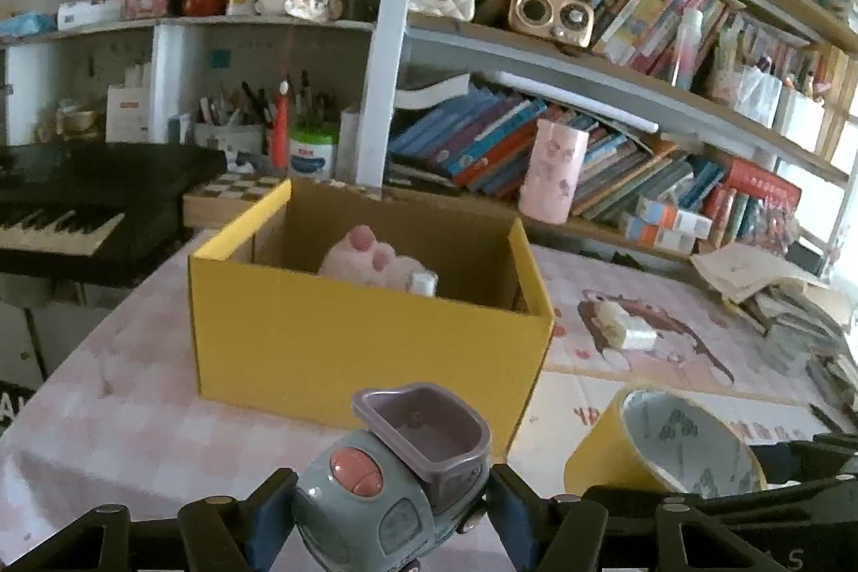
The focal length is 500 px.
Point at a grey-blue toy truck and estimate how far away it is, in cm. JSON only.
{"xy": [394, 496], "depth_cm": 11.5}
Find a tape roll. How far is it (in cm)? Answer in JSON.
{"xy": [668, 450], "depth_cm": 22.2}
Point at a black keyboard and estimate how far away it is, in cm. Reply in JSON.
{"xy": [13, 202], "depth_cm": 60.1}
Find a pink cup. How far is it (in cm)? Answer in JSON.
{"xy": [554, 168], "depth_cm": 72.8}
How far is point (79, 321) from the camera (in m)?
1.016
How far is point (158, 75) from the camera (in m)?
0.728
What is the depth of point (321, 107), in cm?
87.9
